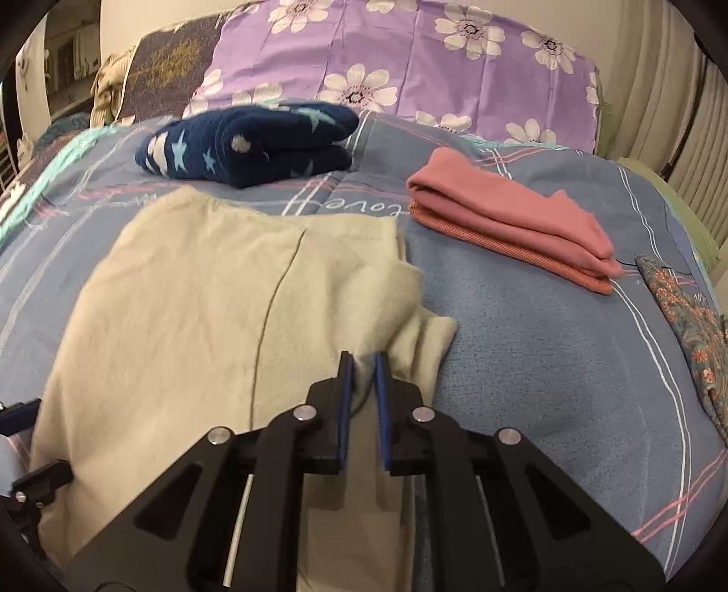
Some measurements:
Input: Looking at this photo, what's the depth of the point at column 388, row 412?
(A) 7 cm
(B) 15 cm
(C) 4 cm
(D) 2 cm
Output: (A)
Input: The point at column 452, row 438 nearer to the lens than the point at column 172, row 403?
(A) No
(B) Yes
Output: (B)
Input: What distance separates the point at column 309, row 114 from the point at column 388, row 412?
(A) 66 cm
(B) 32 cm
Output: (B)
Input: How far apart are the point at column 172, row 403 and the point at column 373, row 201 in real space, point to point?
(A) 22 cm
(B) 106 cm
(C) 37 cm
(D) 63 cm
Output: (A)
